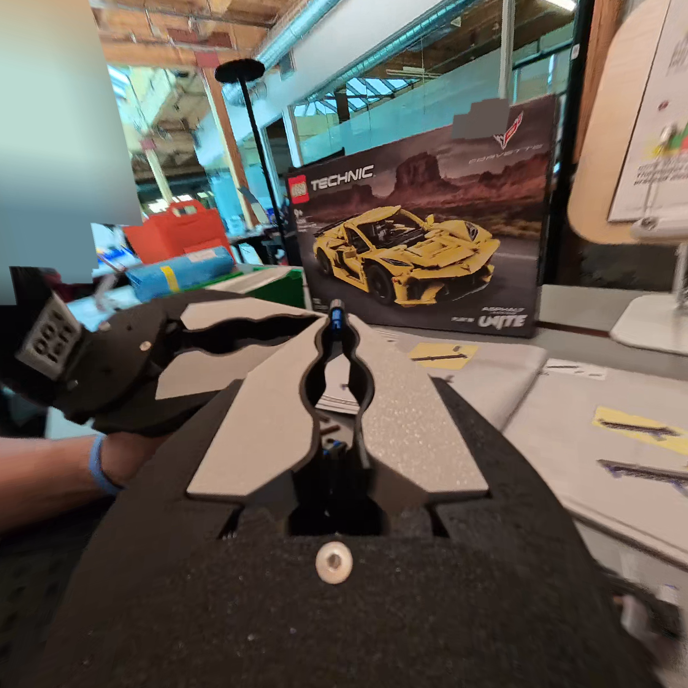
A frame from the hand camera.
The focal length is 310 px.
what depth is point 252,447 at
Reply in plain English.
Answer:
Approximately 73 millimetres.
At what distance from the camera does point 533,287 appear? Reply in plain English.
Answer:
Its depth is about 380 millimetres.
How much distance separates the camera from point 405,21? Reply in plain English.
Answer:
About 3492 millimetres from the camera.
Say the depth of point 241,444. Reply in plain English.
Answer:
It's about 73 millimetres away.
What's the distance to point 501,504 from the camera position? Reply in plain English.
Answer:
Its depth is about 61 millimetres.
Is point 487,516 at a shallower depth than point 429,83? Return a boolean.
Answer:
true
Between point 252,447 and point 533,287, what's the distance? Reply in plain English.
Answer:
It's about 409 millimetres.
